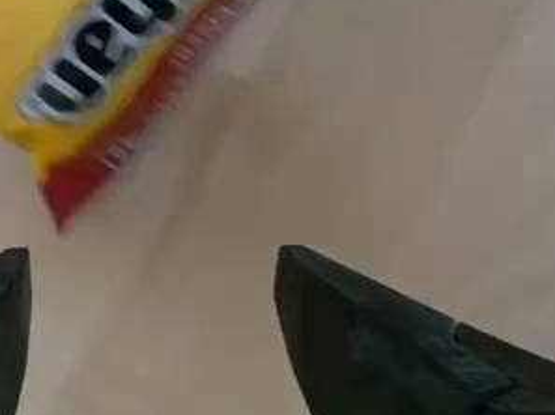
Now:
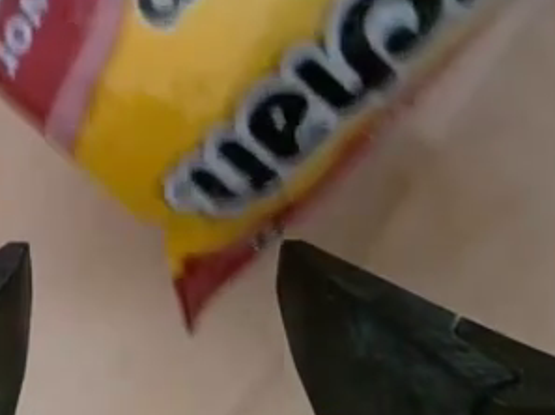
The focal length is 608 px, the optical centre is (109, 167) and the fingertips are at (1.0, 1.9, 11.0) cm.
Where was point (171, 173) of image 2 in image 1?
[21, 88]
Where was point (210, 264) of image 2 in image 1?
[69, 171]
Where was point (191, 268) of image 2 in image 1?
[54, 174]
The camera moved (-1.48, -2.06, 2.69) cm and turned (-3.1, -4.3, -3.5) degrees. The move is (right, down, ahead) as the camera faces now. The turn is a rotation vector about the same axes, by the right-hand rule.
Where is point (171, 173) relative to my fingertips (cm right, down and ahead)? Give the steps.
Same point in image 1: (21, 88)
Lens distortion: small
Corrected for the turn = (21, 88) rotated by (3.1, 4.3, 3.5) degrees = (73, 51)
Disparity in y = 51 - 173 = -122 px
Pixels from centre = 51 - 167 = -116 px
Depth = (focal length × move down - pixels from centre × move ahead) / disparity = (608 × (-2.06) - (-116) × 2.69) / (-122) = (-1252.48 - (-312.04)) / (-122) = -940.44 / (-122) = 7.7 cm
Right of the camera = (x - centre x) × depth / focal length = (171 - 109) × 7.7 / 608 = 0.8 cm
Down from the camera = (y - centre y) × depth / focal length = (173 - 167) × 7.7 / 608 = 0.1 cm
Offset = (right, down, depth) - fingertips = (0.8, 0.1, 7.7) - (1.0, 1.9, 11.0) = (-0.2, -1.8, -3.3) cm
Would the fingertips close on that exact spot? no
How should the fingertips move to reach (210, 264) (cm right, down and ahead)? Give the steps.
Same point in image 1: (69, 171)
Lens distortion: small
Corrected for the turn = (69, 171) rotated by (3.1, 4.3, 3.5) degrees = (115, 137)
Disparity in y = 137 - 264 = -127 px
Pixels from centre = 137 - 167 = -30 px
Depth = (focal length × move down - pixels from centre × move ahead) / disparity = (608 × (-2.06) - (-30) × 2.69) / (-127) = (-1252.48 - (-80.7)) / (-127) = -1171.78 / (-127) = 9.2 cm
Right of the camera = (x - centre x) × depth / focal length = (210 - 109) × 9.2 / 608 = 1.5 cm
Down from the camera = (y - centre y) × depth / focal length = (264 - 167) × 9.2 / 608 = 1.5 cm
Offset = (right, down, depth) - fingertips = (1.5, 1.5, 9.2) - (1.0, 1.9, 11.0) = (0.5, -0.4, -1.8) cm
Would the fingertips close on that exact spot? yes
